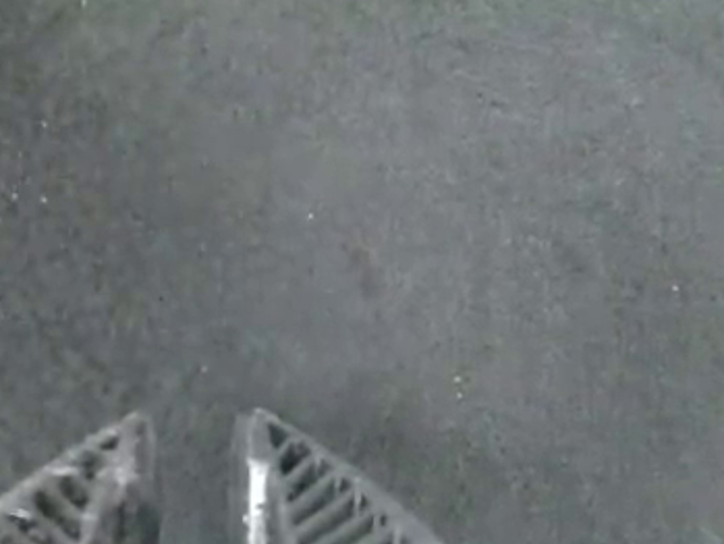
Camera-to-surface at (532, 156) range? No need to be exact.
Depth: 20 centimetres.
Please tell me the depth of the surface at (714, 200) as seen from the camera. No need to be exact.
21 centimetres from the camera.
In this picture, how far from the camera is the surface at (75, 287)? No need to be exact.
Estimated at 16 centimetres.
What depth would a depth sensor at the camera report for the surface at (586, 123)? No need to be exact.
The surface at (586, 123) sits about 21 centimetres away.
